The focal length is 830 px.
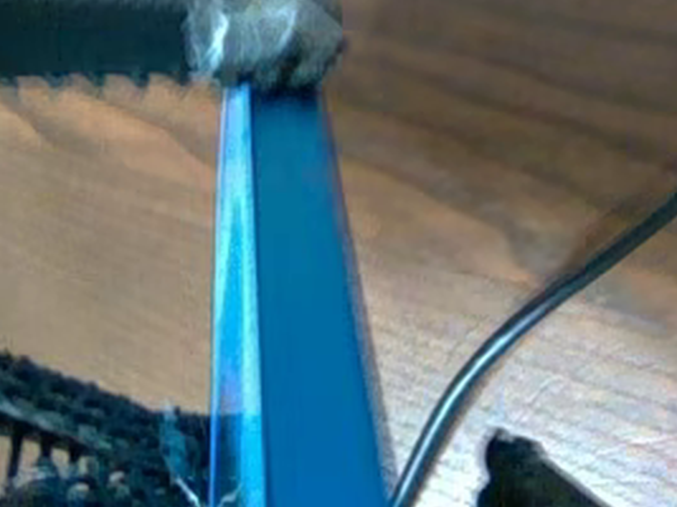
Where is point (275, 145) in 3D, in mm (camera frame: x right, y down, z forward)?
(-6, -9, 72)

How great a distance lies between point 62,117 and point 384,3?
12.1cm

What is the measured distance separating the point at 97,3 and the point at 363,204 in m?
0.16

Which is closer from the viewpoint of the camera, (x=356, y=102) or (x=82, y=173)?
(x=356, y=102)

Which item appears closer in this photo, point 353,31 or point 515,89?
point 515,89

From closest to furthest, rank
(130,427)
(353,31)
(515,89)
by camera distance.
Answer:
(130,427) < (515,89) < (353,31)

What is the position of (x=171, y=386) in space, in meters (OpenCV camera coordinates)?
(-0.050, 0.040, 0.243)

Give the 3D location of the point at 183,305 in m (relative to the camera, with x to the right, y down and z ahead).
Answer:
(-0.047, 0.016, 0.245)

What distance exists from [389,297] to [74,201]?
0.389 ft

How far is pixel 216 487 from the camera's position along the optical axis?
125mm

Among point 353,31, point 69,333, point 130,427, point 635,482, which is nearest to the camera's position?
point 130,427

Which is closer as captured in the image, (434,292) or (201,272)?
(434,292)

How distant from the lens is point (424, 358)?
210 millimetres

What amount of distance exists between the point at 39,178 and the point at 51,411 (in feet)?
0.53

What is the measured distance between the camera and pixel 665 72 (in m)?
0.19

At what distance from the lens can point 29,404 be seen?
0.440ft

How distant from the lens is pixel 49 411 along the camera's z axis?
0.14m

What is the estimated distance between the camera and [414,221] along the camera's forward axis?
215mm

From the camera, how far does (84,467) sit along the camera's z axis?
0.13m

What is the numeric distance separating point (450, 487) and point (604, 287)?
0.06 m

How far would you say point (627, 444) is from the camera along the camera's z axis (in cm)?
18.7

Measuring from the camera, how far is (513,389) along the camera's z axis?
199 millimetres

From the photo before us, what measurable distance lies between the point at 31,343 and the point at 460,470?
151 millimetres
